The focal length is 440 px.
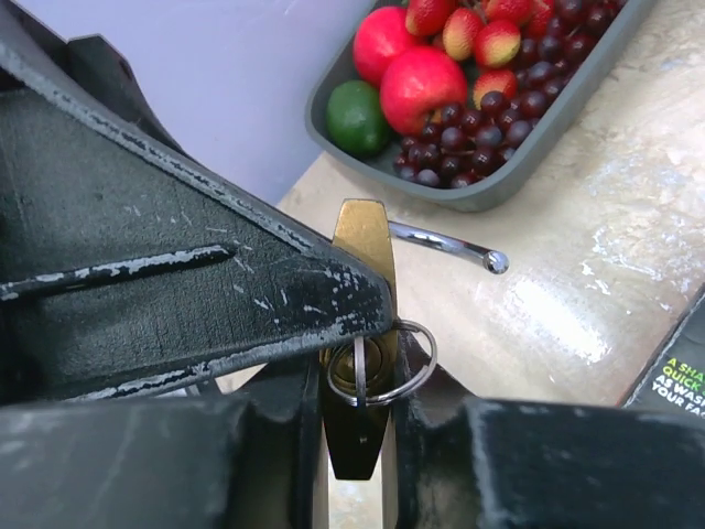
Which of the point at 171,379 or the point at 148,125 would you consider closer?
the point at 171,379

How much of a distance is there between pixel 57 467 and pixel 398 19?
0.457 meters

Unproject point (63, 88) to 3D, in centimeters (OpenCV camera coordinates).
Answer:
(-5.1, -3.1, 7.3)

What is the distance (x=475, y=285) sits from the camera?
0.358 metres

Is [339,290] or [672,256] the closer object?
[339,290]

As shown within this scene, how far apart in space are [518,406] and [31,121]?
0.303ft

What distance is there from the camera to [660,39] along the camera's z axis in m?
0.348

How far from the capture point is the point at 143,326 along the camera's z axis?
0.275 ft

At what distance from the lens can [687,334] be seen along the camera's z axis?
211mm

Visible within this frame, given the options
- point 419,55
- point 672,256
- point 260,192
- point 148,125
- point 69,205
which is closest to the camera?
point 69,205

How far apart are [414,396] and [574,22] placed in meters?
0.384

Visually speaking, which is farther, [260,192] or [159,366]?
[260,192]

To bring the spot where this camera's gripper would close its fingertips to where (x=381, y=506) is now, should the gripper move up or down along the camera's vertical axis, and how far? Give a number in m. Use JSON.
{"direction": "down", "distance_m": 0.020}

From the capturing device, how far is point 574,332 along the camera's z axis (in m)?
0.309

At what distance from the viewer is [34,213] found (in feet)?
0.261

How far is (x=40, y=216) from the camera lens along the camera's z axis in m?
0.080

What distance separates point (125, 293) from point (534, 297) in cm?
30.6

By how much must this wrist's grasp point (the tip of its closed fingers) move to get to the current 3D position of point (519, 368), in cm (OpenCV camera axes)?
(11.9, 5.4, 17.0)

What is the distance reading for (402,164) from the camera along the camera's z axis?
0.400 meters

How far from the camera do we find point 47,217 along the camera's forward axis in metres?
0.080

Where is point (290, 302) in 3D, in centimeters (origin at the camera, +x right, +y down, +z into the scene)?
(-1.4, 0.6, 8.8)

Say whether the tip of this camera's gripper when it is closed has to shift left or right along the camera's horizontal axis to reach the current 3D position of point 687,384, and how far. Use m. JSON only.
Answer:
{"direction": "right", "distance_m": 0.159}

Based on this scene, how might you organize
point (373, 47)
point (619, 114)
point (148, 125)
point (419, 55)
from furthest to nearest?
point (373, 47)
point (419, 55)
point (619, 114)
point (148, 125)

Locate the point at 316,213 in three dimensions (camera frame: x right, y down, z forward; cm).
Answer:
(-5.0, -6.4, 48.3)

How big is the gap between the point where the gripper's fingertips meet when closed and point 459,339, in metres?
0.220

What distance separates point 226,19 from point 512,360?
39.4 centimetres
